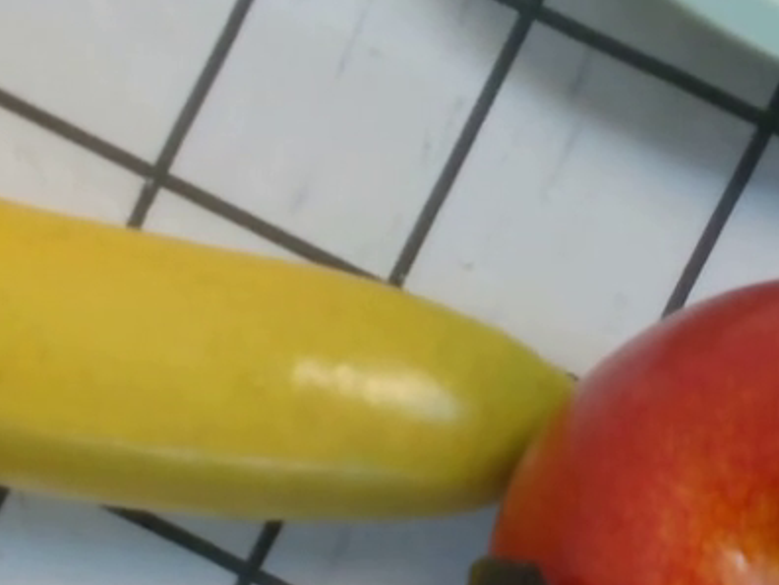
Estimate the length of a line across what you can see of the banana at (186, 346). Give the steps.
Physical size ≈ 3.6 cm
Edge pixels: (144, 509), (212, 246)
Size in the image = sqrt((212 - 144)^2 + (509 - 246)^2) = 272 px
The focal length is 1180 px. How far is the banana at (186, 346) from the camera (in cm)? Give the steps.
Distance = focal length * physical size / size in the image = 1180 * 3.6 / 272 = 15.6 cm
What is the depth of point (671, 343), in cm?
11.3
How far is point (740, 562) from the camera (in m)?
0.101
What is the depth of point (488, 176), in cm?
18.9
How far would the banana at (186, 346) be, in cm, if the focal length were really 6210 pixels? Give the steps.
Distance = focal length * physical size / size in the image = 6210 * 3.6 / 272 = 82.2 cm
